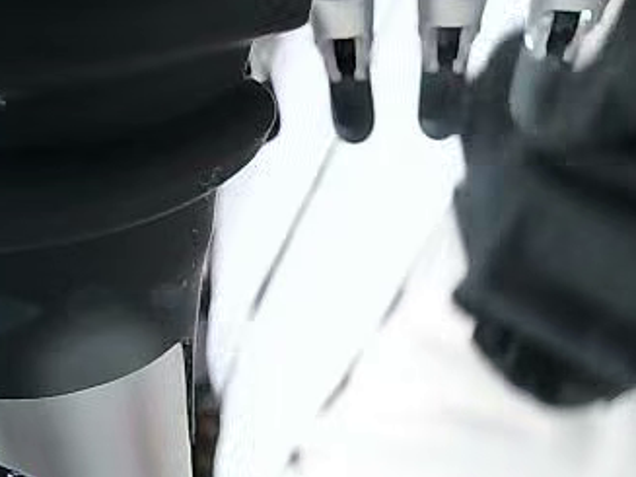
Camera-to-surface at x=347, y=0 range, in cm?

12.8

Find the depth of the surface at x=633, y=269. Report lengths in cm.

28.5

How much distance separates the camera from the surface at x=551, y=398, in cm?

35.3

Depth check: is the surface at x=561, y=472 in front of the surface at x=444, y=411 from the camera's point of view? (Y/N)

Y

